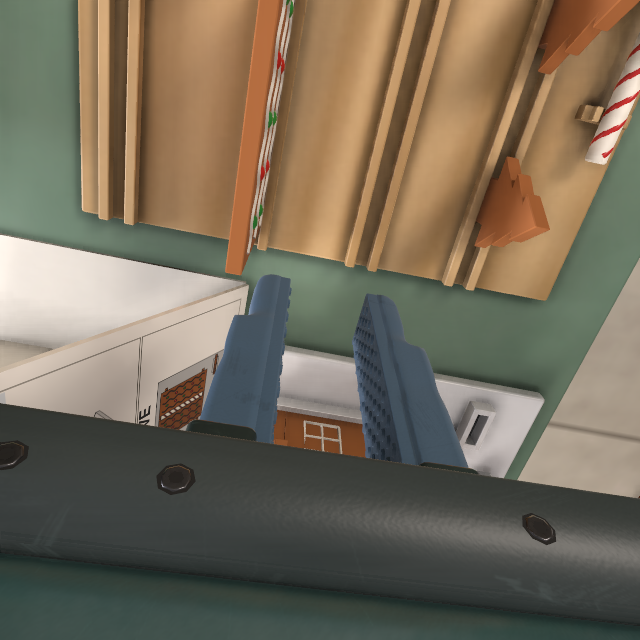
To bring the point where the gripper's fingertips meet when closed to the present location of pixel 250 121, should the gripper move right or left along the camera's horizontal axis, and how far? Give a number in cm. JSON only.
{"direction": "left", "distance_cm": 3.0}

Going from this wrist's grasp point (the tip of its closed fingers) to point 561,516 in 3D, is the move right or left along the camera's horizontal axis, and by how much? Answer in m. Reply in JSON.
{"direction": "right", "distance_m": 0.035}

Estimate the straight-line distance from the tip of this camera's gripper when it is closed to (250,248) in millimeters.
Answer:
105

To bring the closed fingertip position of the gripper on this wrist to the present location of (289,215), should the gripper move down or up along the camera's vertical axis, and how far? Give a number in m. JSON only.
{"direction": "up", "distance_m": 0.065}

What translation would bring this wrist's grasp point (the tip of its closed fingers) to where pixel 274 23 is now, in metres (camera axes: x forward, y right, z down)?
(0.019, -0.019, -0.111)

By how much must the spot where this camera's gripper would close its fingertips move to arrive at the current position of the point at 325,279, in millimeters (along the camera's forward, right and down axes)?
(167, 3, -26)

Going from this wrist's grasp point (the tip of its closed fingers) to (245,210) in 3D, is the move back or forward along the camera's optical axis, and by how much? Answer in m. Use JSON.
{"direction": "forward", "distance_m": 0.049}

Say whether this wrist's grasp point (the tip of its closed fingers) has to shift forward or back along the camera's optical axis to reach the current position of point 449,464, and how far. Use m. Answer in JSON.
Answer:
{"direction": "back", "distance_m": 0.066}

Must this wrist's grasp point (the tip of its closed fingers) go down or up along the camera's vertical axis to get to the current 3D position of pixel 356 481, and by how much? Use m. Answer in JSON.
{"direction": "down", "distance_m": 0.026}

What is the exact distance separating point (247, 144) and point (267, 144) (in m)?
0.043

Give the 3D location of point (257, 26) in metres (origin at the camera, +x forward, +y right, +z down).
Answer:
(0.172, -0.024, -0.114)

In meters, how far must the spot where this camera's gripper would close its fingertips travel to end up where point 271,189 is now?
0.148

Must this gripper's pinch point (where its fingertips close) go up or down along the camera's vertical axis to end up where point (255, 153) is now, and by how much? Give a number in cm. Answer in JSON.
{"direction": "up", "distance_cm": 6.9}

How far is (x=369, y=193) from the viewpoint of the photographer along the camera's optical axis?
0.908 ft

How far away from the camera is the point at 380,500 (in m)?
0.061

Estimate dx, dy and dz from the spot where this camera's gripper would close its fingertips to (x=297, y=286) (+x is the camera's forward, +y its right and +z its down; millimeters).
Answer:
(169, -17, -21)

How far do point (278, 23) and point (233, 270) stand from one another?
0.105 meters

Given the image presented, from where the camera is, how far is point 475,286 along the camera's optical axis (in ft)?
1.031

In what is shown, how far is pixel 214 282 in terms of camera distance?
315 millimetres

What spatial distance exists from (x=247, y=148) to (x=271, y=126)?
46 millimetres
